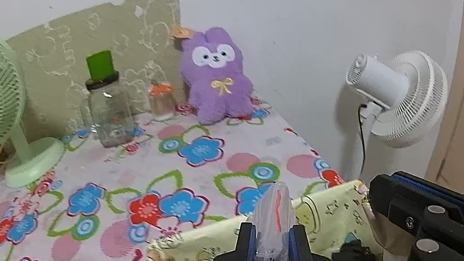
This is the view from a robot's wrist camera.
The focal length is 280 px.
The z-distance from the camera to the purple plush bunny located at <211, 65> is 53.2 centimeters.
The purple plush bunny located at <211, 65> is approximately 11.9 centimeters in width.
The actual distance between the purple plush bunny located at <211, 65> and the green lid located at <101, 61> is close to 22.2 centimeters.
